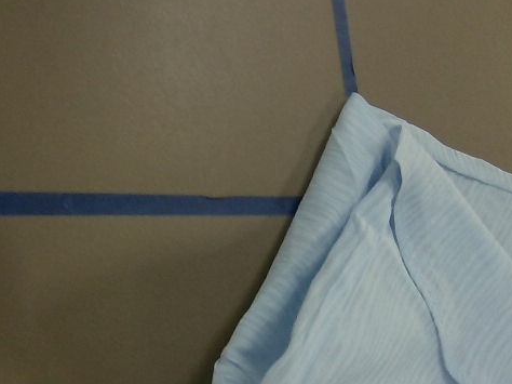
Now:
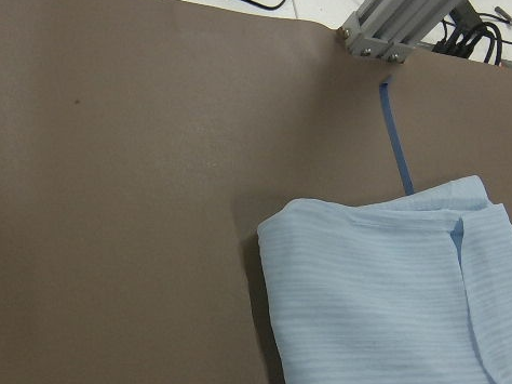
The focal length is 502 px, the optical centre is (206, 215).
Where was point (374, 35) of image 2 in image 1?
out of view
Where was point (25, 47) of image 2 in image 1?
out of view
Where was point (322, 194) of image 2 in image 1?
out of view
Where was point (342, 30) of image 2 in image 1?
out of view
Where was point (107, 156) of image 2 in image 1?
out of view
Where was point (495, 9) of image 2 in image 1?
out of view
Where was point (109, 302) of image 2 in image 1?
out of view
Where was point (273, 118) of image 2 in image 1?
out of view
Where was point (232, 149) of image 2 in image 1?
out of view
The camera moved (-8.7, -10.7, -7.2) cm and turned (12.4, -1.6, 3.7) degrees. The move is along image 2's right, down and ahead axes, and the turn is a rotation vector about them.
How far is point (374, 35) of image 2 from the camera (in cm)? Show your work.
Same point in image 1: out of view, so can't triangulate
Depth ≈ 45.2 cm
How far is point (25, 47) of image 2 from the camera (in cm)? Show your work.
Same point in image 1: out of view, so can't triangulate
Depth ≈ 35.2 cm
